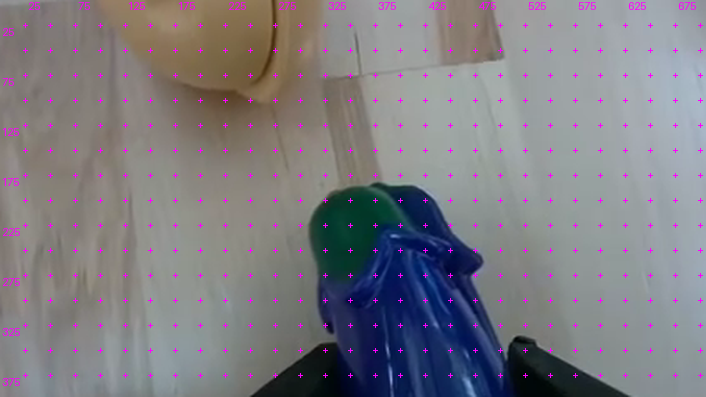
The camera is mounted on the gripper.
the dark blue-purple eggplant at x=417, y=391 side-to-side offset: 0.3 centimetres left
